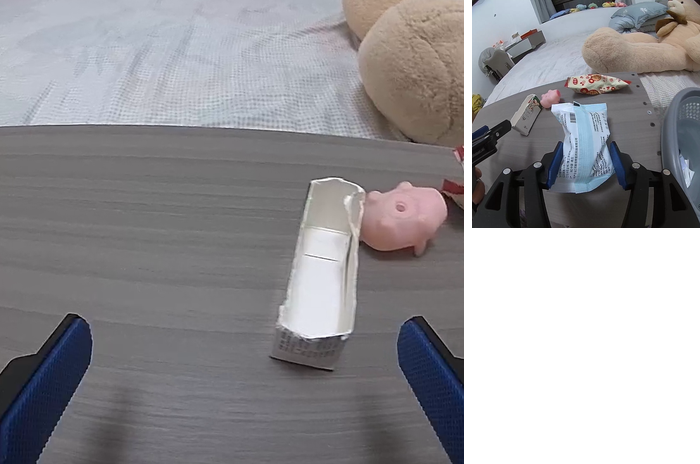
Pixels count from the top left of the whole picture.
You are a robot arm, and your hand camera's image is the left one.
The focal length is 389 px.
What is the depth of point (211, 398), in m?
0.148
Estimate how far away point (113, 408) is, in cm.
14.1
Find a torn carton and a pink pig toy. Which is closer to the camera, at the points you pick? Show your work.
Torn carton: pixel (322, 287), depth ~ 14.9 cm
Pink pig toy: pixel (404, 218), depth ~ 18.7 cm
Comparison: 14.9 < 18.7
Closer to the camera: torn carton
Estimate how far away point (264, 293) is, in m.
0.185
